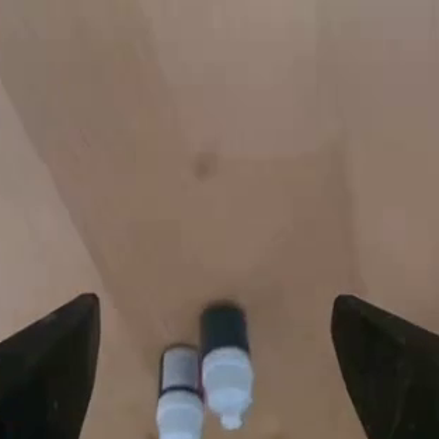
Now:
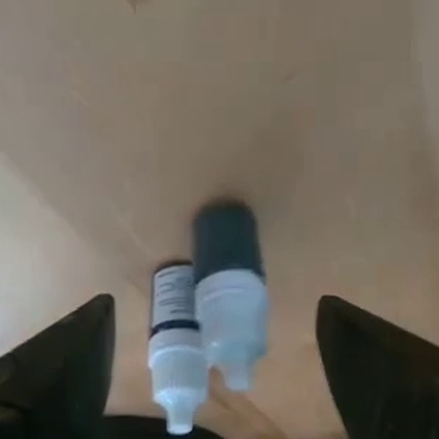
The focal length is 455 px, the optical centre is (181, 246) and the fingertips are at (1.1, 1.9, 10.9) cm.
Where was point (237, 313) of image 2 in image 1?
[233, 379]
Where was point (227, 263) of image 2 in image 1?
[226, 344]
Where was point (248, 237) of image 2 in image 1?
[240, 330]
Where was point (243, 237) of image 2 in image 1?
[237, 328]
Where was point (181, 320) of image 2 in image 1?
[185, 385]
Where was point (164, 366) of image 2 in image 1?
[171, 417]
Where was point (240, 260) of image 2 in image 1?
[235, 343]
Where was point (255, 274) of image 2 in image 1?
[246, 355]
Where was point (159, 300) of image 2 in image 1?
[168, 371]
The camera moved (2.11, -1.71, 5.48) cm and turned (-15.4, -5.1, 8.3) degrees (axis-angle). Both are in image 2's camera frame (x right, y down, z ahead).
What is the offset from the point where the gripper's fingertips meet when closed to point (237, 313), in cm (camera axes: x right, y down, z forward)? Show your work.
Same point in image 1: (233, 379)
Lens distortion: small
Without the rotation = (233, 379) rotated by (15.4, 5.1, -8.3) degrees = (281, 243)
Shift in y = 243 - 313 = -70 px
Pixels from centre = 243 - 246 = -3 px
Depth = (focal length * move down - pixels from centre * move ahead) / shift = (455 * (-1.71) - (-3) * 5.48) / (-70) = (-778.05 - (-16.44)) / (-70) = -761.61 / (-70) = 10.9 cm
Right of the camera = (x - centre x) * depth / focal length = (237 - 181) * 10.9 / 455 = 1.3 cm
Down from the camera = (y - centre y) * depth / focal length = (313 - 246) * 10.9 / 455 = 1.6 cm
Offset = (right, down, depth) - fingertips = (1.3, 1.6, 10.9) - (1.1, 1.9, 10.9) = (0.2, -0.3, 0.0) cm
Between the fingers? yes
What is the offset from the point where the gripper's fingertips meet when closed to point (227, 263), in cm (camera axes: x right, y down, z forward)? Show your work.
Same point in image 1: (226, 344)
Lens distortion: small
Without the rotation = (226, 344) rotated by (15.4, 5.1, -8.3) degrees = (271, 211)
Shift in y = 211 - 263 = -52 px
Pixels from centre = 211 - 246 = -35 px
Depth = (focal length * move down - pixels from centre * move ahead) / shift = (455 * (-1.71) - (-35) * 5.48) / (-52) = (-778.05 - (-191.8)) / (-52) = -586.25 / (-52) = 11.3 cm
Right of the camera = (x - centre x) * depth / focal length = (227 - 181) * 11.3 / 455 = 1.1 cm
Down from the camera = (y - centre y) * depth / focal length = (263 - 246) * 11.3 / 455 = 0.4 cm
Offset = (right, down, depth) - fingertips = (1.1, 0.4, 11.3) - (1.1, 1.9, 10.9) = (0.0, -1.5, 0.4) cm
Between the fingers? maybe
